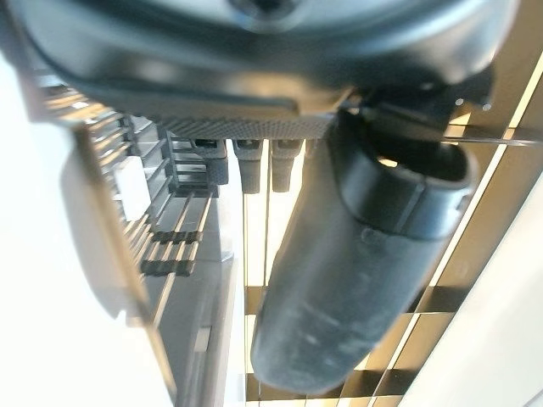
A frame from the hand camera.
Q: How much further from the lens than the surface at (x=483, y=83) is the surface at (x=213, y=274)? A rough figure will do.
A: Roughly 541 millimeters
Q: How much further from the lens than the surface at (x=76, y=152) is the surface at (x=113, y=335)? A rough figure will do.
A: Roughly 22 millimeters
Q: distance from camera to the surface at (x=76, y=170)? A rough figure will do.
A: Roughly 64 millimeters
